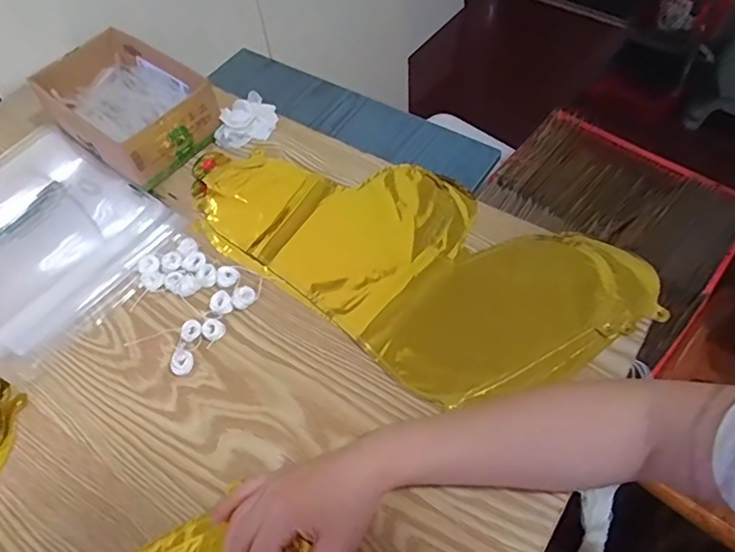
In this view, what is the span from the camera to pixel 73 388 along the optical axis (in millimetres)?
492

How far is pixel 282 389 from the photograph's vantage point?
480 millimetres

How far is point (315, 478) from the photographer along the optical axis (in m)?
0.403

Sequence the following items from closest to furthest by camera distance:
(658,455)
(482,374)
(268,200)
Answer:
(658,455) < (482,374) < (268,200)

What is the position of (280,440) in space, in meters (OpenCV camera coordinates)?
(-0.071, 0.135, 0.455)

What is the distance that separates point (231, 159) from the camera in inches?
24.77

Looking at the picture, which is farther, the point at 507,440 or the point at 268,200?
the point at 268,200

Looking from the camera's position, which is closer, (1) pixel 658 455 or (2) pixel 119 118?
(1) pixel 658 455

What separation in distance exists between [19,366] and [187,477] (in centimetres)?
20.1

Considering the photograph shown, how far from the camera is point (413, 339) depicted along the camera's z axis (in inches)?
19.35

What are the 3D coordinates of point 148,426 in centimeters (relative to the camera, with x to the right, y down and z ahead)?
(-18.5, 12.7, 46.8)

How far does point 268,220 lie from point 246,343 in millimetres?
143

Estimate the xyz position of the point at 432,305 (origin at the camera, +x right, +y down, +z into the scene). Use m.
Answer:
(0.060, 0.027, 0.507)

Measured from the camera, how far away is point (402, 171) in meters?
0.608

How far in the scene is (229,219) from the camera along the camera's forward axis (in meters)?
0.589

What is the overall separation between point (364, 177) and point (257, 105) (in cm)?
16.5

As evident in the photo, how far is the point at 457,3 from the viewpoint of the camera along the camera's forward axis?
257.9 cm

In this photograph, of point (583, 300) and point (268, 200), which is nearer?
point (583, 300)

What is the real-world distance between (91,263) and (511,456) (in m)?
0.451

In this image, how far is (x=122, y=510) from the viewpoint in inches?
17.03

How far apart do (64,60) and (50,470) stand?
47.3 centimetres

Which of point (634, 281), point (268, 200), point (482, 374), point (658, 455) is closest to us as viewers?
point (658, 455)

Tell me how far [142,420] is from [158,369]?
47 millimetres
